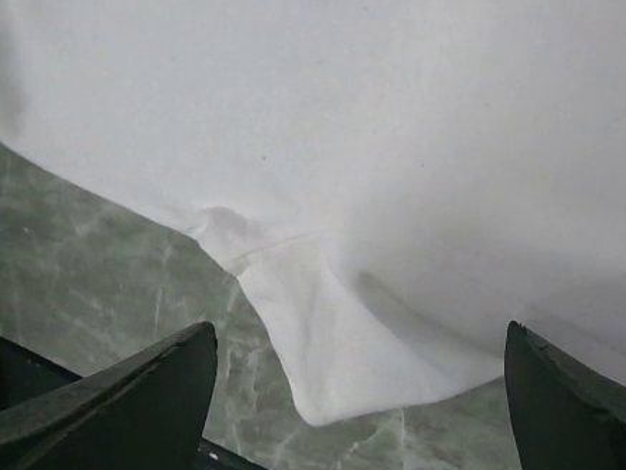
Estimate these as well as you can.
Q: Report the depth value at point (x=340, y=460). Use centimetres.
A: 24.2 centimetres
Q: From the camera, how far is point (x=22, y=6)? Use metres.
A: 0.247 metres
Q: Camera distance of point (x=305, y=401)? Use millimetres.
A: 218 millimetres
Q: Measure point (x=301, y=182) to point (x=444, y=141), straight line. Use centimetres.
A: 5.6 centimetres
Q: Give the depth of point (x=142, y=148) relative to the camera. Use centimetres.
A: 23.9 centimetres
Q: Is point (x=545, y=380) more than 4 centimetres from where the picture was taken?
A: Yes
